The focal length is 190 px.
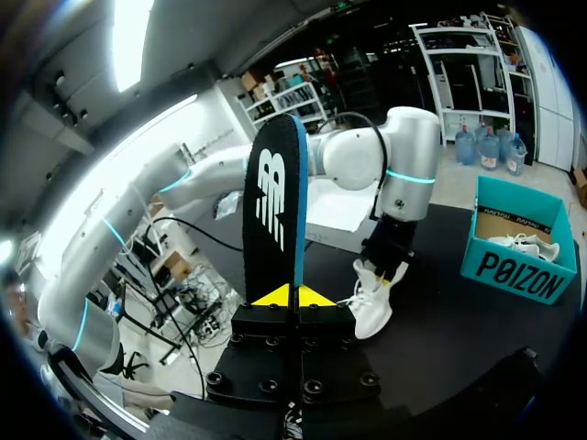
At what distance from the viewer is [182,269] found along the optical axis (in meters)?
2.320

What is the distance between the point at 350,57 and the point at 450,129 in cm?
372.4

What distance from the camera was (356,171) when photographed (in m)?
0.294

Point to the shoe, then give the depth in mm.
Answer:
(371,303), 399 mm

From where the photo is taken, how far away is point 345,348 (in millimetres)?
65

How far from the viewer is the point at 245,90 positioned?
4457 mm

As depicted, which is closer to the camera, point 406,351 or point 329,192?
point 406,351

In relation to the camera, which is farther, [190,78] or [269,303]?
[190,78]

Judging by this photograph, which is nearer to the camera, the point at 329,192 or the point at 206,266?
the point at 329,192

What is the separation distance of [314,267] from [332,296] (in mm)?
145

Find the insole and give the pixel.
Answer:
[275,205]

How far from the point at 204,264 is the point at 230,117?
3937 millimetres

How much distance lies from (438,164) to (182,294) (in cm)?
348.9

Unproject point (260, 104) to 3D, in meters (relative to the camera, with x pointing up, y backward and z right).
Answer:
(2.856, -4.352, -0.888)

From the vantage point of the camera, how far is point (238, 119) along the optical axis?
4541 millimetres

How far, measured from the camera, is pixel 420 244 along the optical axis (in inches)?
20.84

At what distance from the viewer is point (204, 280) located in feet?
6.731

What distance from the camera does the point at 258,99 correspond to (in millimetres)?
4279

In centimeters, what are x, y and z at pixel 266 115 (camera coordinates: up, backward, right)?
(249.7, -434.8, -72.5)
